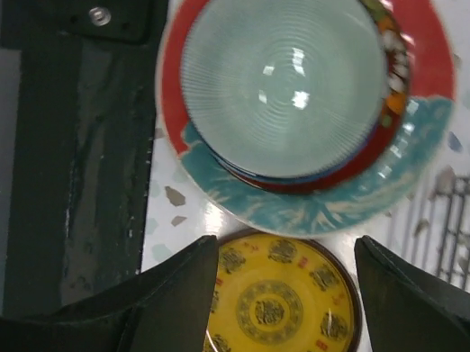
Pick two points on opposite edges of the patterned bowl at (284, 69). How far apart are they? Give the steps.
Real size ≈ 11.2 cm
Opposite edges: (181, 79), (385, 79)
Apparent size = 385 − 181 = 204 px
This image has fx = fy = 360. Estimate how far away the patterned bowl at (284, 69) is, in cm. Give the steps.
Distance = focal length × real size / apparent size = 360 × 11.2 / 204 = 19.8 cm
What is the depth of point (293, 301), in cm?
29.1
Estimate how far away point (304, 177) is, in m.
0.198
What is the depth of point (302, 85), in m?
0.208
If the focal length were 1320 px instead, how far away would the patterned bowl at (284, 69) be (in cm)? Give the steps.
Distance = focal length × real size / apparent size = 1320 × 11.2 / 204 = 72.5 cm
